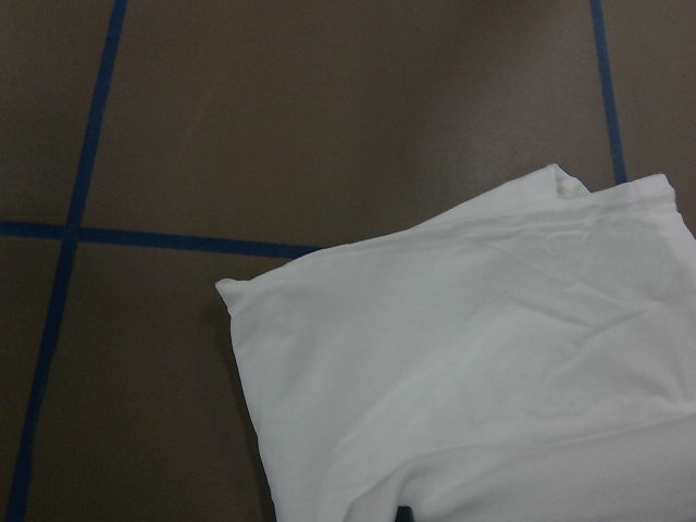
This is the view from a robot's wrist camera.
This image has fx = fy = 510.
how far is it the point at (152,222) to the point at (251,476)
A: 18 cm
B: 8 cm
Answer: A: 18 cm
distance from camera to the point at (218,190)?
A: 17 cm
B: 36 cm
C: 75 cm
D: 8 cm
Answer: B: 36 cm
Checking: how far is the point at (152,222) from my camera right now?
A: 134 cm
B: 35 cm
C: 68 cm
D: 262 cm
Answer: B: 35 cm
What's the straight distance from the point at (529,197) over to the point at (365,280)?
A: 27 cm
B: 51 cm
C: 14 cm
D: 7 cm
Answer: C: 14 cm
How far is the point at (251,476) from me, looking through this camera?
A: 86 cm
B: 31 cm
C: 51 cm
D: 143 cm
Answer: B: 31 cm
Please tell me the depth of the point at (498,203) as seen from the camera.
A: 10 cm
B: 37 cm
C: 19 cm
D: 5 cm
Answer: B: 37 cm
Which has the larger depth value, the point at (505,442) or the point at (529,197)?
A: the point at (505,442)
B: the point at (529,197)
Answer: B: the point at (529,197)
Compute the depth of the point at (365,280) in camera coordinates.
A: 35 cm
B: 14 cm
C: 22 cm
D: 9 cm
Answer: A: 35 cm
